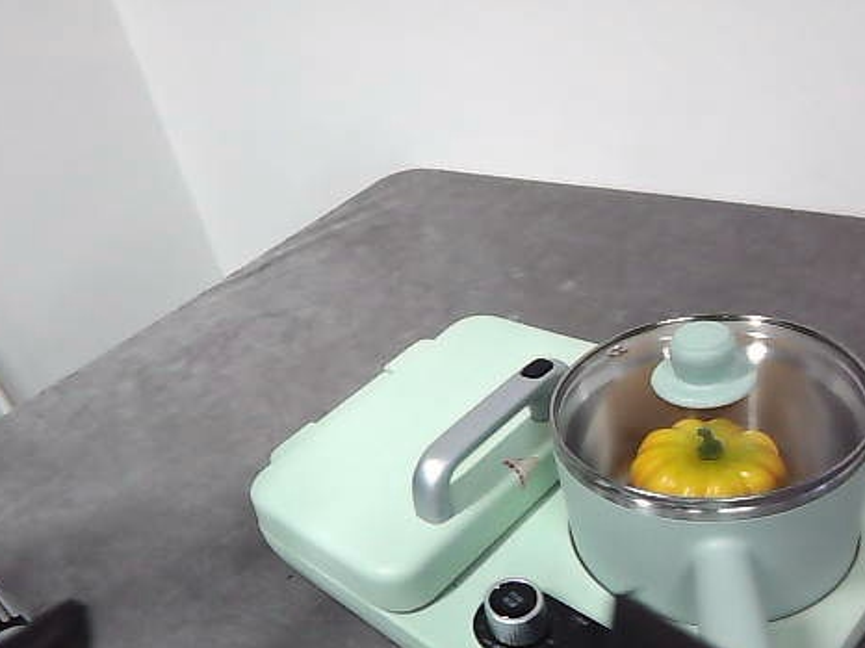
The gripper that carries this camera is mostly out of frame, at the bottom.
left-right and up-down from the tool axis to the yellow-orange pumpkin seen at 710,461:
Right by 20 cm / down by 11 cm
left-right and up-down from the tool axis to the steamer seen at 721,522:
Right by 18 cm / down by 11 cm
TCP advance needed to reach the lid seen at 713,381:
30 cm
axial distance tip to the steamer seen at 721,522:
25 cm
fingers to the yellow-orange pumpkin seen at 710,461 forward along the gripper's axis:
32 cm
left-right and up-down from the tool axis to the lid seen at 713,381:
Right by 19 cm / down by 6 cm
